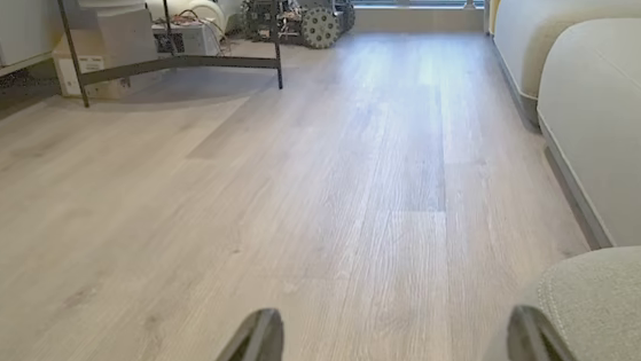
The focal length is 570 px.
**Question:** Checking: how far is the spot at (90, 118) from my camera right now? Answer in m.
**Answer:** 2.08 meters

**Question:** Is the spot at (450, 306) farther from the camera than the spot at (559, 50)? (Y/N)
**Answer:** N

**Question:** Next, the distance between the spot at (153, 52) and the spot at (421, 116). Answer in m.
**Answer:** 1.17 meters

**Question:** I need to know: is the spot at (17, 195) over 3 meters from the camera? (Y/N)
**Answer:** N

